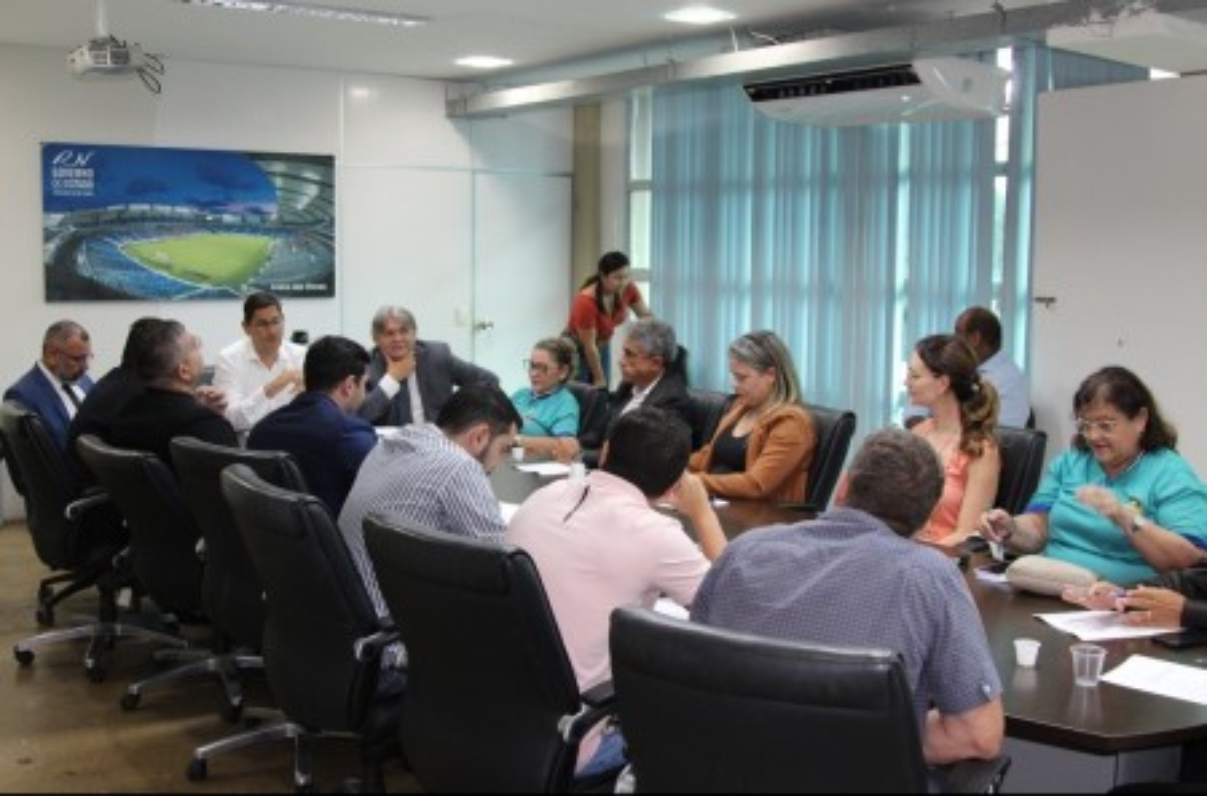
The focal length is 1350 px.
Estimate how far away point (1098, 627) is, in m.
2.938
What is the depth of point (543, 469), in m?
5.086
